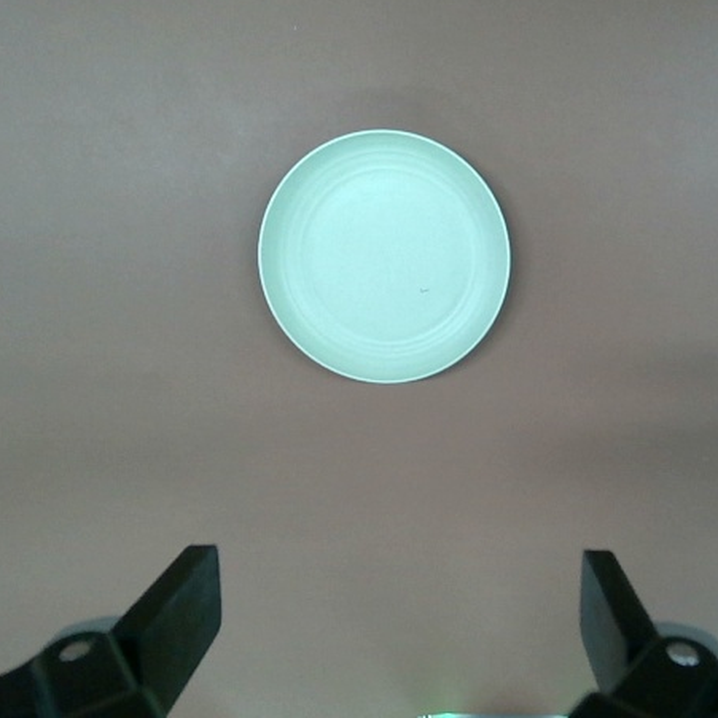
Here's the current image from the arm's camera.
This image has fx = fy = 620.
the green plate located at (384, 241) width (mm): 227
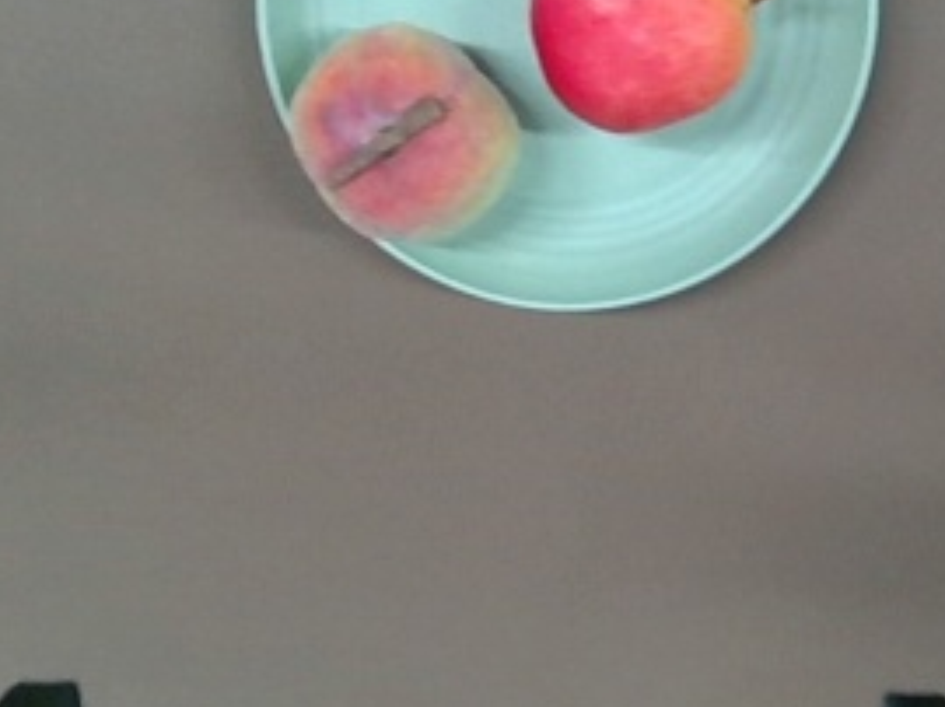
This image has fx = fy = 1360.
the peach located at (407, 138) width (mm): 79
